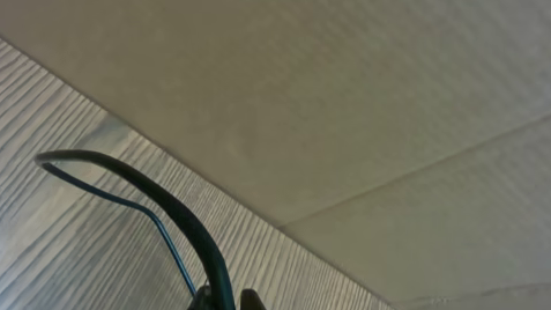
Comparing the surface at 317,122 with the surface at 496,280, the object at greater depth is the surface at 496,280.
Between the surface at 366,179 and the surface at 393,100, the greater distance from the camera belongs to the surface at 366,179.
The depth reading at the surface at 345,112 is 10.2 inches.
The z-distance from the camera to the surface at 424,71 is 8.7 inches.
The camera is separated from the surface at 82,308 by 10.9 inches.
